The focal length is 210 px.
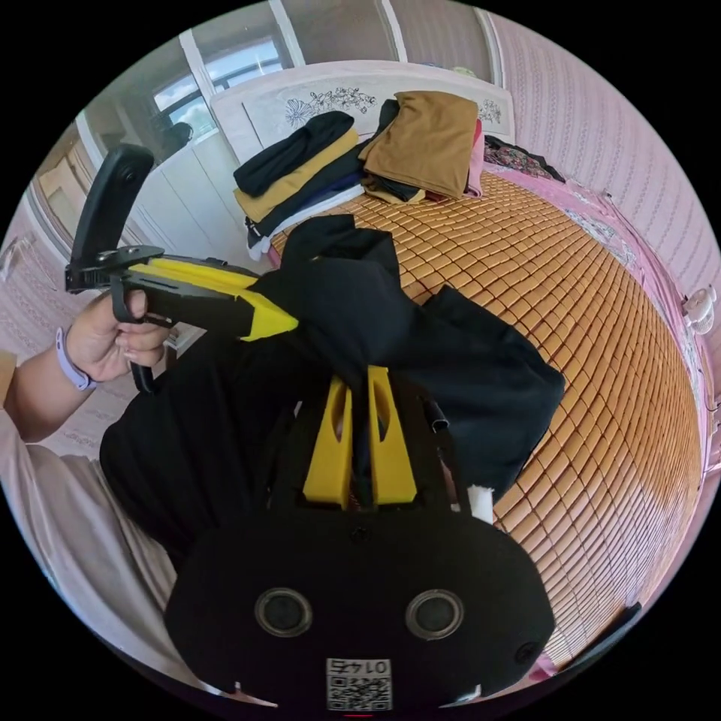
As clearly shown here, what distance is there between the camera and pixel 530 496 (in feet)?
0.535

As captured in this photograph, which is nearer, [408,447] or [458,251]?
[408,447]

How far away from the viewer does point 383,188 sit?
1.304 feet

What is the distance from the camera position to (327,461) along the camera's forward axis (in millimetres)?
68

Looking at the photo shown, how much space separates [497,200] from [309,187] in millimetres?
497

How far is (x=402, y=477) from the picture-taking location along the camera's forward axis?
0.205ft

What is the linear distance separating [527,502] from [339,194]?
27.36 inches

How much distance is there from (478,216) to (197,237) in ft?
3.992

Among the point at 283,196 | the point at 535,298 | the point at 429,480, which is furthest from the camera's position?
the point at 283,196

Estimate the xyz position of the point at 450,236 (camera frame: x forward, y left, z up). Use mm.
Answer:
(342, -179, 253)

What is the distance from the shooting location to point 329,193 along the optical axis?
16.54 inches

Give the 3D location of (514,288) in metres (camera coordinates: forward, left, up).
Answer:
(0.277, -0.256, 0.128)

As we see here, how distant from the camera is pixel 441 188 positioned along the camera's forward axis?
357 mm

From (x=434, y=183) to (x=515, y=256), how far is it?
244 mm

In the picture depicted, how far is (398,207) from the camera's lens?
0.409m

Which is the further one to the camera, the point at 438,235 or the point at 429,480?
the point at 438,235

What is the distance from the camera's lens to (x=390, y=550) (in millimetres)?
40

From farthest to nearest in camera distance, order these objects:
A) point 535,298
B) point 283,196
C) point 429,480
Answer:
point 283,196
point 535,298
point 429,480

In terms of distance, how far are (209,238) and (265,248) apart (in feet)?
2.453

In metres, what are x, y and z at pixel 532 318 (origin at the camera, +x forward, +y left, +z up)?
(0.252, -0.266, 0.073)

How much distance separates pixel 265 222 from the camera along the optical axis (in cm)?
40.5

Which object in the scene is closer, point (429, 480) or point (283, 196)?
point (429, 480)

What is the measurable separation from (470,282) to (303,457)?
34.4cm
